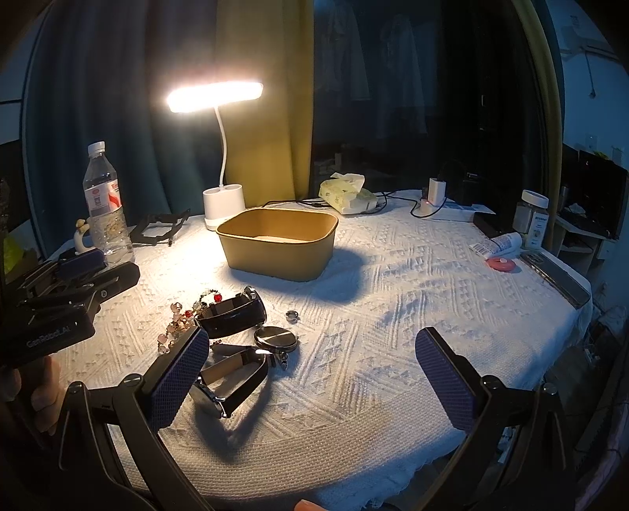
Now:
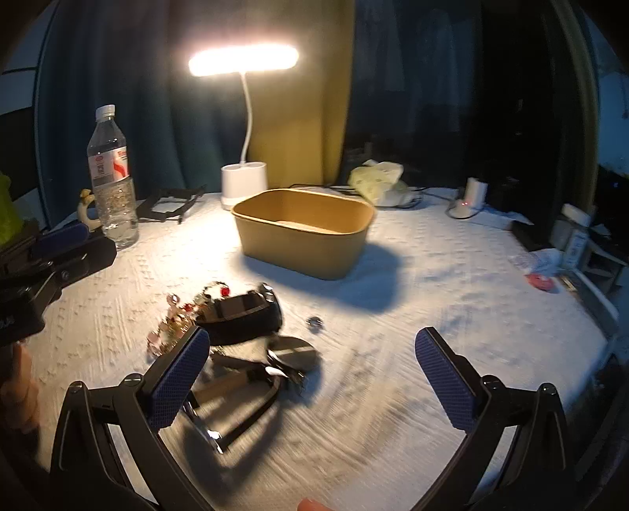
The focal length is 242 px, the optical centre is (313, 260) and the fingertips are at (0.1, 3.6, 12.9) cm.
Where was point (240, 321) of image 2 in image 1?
[232, 316]
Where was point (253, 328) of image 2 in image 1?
[243, 322]
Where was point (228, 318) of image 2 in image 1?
[223, 314]
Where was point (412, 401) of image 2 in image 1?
[376, 368]
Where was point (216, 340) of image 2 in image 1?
[214, 334]
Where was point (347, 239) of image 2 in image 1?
[316, 245]
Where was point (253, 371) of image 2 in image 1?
[246, 354]
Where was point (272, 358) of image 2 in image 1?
[260, 342]
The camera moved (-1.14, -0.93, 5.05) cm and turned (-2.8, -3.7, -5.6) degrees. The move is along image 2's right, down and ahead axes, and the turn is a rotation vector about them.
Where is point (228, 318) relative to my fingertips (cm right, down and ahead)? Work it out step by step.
Match in image 1: (223, 314)
Lens distortion: small
Corrected for the turn = (223, 314) rotated by (2.8, 3.7, 5.6) degrees = (237, 293)
Shift in y = 293 - 318 = -25 px
Pixels from centre = 293 - 260 = 33 px
Depth = (focal length * move down - pixels from centre * move ahead) / shift = (242 * (-0.93) - 33 * 5.05) / (-25) = (-225.06 - 166.65) / (-25) = -391.71 / (-25) = 15.7 cm
Right of the camera: about -5.9 cm
Down from the camera: about 4.1 cm
Offset = (right, down, depth) - fingertips = (-5.9, 4.1, 15.7) - (0.1, 3.6, 12.9) = (-6.0, 0.5, 2.8) cm
Between the fingers? no
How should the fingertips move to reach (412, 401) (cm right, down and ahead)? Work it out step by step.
Match in image 1: (376, 368)
Lens distortion: too large to triangulate
Estimated depth: about 13.5 cm
Right of the camera: about 6.8 cm
Down from the camera: about 9.7 cm
Offset = (right, down, depth) - fingertips = (6.8, 9.7, 13.5) - (0.1, 3.6, 12.9) = (6.7, 6.1, 0.6) cm
Between the fingers? no
